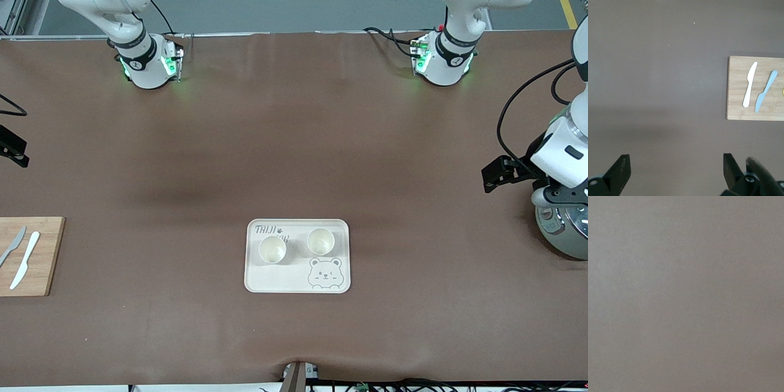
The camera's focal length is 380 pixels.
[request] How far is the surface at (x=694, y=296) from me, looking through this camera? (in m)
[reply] 0.569 meters
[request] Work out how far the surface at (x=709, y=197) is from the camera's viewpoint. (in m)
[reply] 0.561 meters
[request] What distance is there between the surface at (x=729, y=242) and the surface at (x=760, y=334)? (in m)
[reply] 0.145 meters
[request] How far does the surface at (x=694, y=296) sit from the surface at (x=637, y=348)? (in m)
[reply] 0.117 meters
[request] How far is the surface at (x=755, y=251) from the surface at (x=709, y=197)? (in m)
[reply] 0.102 meters
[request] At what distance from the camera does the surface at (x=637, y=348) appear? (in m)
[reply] 0.579 meters
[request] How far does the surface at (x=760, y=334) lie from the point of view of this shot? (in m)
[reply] 0.562 meters
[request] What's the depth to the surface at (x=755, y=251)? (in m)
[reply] 0.558 meters
